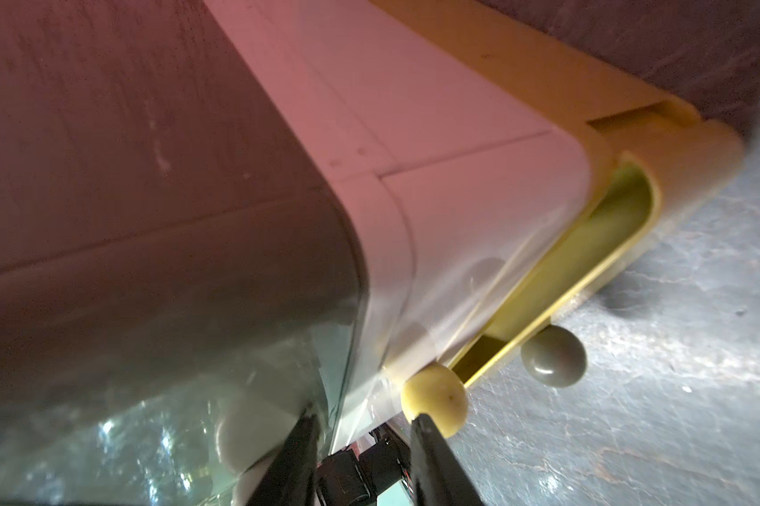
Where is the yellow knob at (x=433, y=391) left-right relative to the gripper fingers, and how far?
31 millimetres to the right
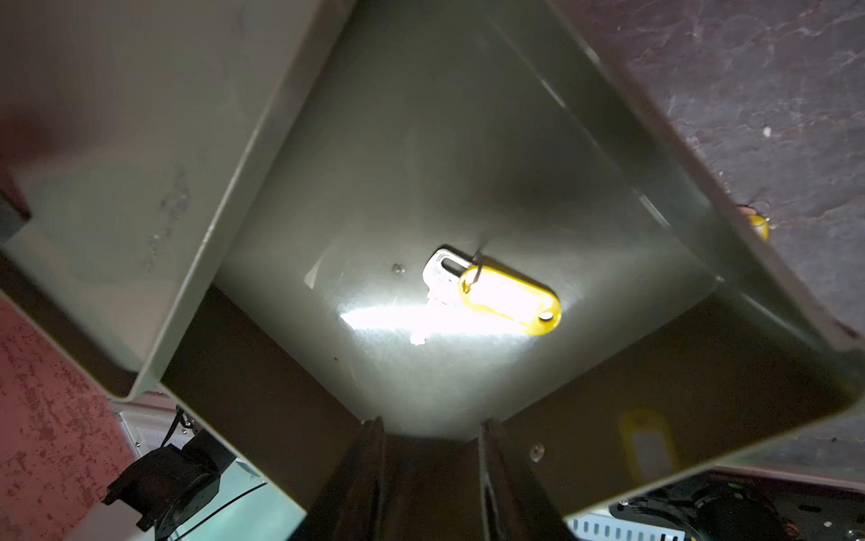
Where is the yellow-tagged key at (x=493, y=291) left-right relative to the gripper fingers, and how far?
30 millimetres to the right
